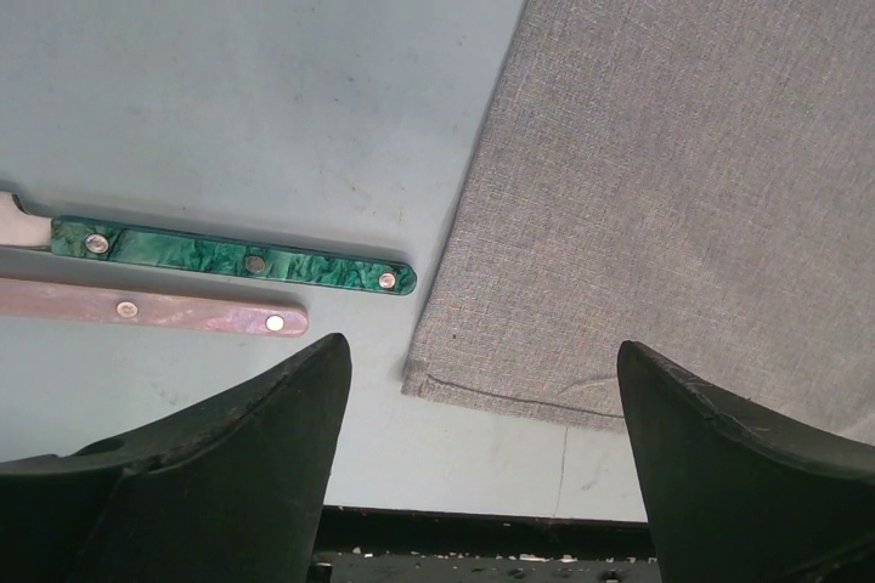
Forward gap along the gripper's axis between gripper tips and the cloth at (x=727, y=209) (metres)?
Approximately 0.103 m.

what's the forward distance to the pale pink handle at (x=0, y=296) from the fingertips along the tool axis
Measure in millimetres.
Still 21 mm.

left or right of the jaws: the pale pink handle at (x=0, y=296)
Left, I think.

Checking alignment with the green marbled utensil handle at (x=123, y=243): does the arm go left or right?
Easy: left.

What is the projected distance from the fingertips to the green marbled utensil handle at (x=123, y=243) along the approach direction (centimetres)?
That'd be 3.8 cm.

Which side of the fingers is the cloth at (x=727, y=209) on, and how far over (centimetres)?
Estimate: 11.5 cm to the right.

